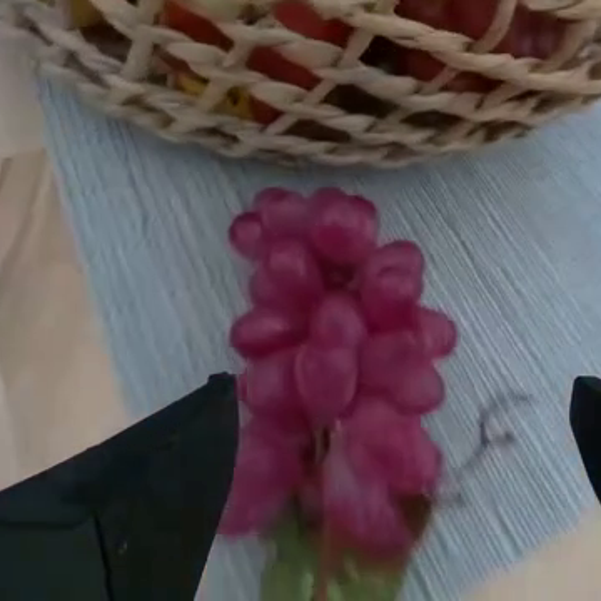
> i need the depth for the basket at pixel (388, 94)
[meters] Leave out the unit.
0.160
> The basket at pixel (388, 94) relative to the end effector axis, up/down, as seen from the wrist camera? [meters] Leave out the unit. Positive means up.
+0.058
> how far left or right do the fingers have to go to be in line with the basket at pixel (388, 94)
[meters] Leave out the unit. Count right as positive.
-0.004
